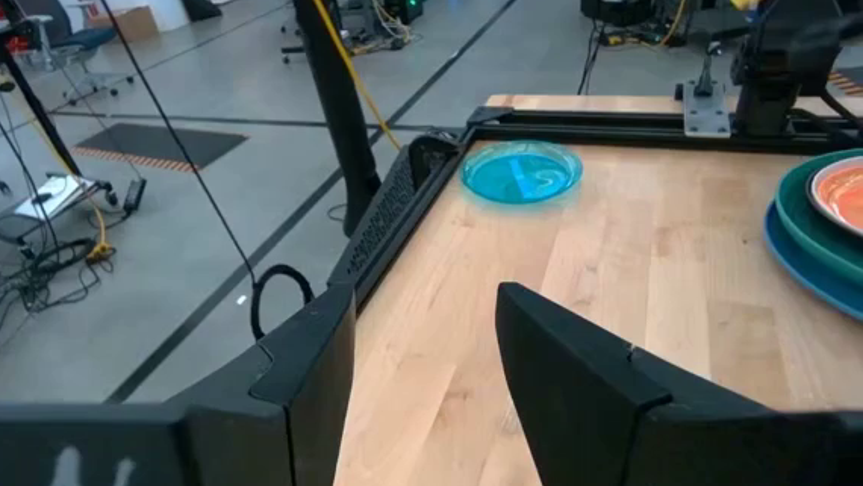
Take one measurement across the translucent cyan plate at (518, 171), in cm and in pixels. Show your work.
Real size: about 15.4 cm
Edge pixels: (462, 172), (582, 172)
Size in the image = 582 - 462 = 120 px
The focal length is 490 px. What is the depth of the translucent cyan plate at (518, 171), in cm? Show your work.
Depth = focal length * real size / size in the image = 490 * 15.4 / 120 = 62.9 cm
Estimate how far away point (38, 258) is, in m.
2.34
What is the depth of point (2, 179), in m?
3.05
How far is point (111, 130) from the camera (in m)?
3.85
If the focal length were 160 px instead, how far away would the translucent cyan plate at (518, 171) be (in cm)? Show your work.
Depth = focal length * real size / size in the image = 160 * 15.4 / 120 = 20.5 cm
